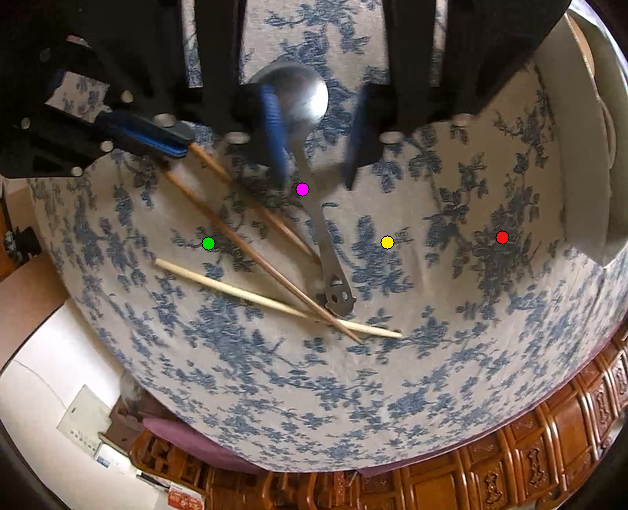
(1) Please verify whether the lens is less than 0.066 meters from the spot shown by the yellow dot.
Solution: No
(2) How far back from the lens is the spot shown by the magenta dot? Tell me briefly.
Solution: 0.132 meters from the camera.
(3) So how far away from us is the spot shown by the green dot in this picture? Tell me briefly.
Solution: 0.149 meters, roughly.
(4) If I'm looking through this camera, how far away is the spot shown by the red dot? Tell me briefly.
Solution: Close to 0.135 meters.
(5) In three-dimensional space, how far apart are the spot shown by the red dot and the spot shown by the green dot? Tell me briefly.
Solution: The distance is about 0.206 meters.
